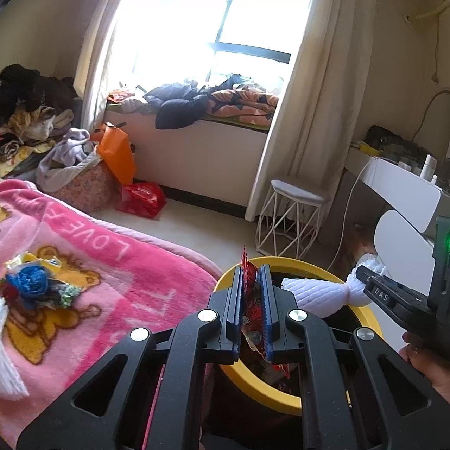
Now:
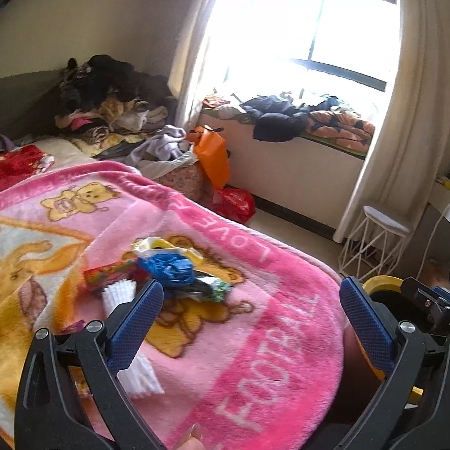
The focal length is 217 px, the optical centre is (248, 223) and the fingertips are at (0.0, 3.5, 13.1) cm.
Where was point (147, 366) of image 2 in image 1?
[14, 372]
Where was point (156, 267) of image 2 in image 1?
[19, 281]
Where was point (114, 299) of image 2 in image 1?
out of view
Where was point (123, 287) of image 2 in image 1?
out of view
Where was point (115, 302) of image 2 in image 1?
out of view
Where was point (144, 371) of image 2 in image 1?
[12, 376]
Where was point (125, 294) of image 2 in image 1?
out of view
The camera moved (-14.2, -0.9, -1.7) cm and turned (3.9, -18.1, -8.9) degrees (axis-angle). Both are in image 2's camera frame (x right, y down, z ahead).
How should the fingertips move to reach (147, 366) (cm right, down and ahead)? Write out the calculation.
Match in image 1: (14, 372)
Lens distortion: too large to triangulate
Depth ≈ 15.9 cm
Right of the camera ≈ -9.7 cm
Down from the camera ≈ 13.8 cm
From the fingertips = (right, down, depth) - fingertips = (-9.7, 13.8, 15.9) - (0.0, 3.5, 13.1) = (-9.7, 10.3, 2.8) cm
Between the fingers? no
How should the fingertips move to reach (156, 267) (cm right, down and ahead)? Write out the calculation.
Match in image 1: (19, 281)
Lens distortion: too large to triangulate
Depth ≈ 27.0 cm
Right of the camera ≈ -12.5 cm
Down from the camera ≈ 6.0 cm
From the fingertips = (right, down, depth) - fingertips = (-12.5, 6.0, 27.0) - (0.0, 3.5, 13.1) = (-12.5, 2.5, 13.9) cm
Between the fingers? no
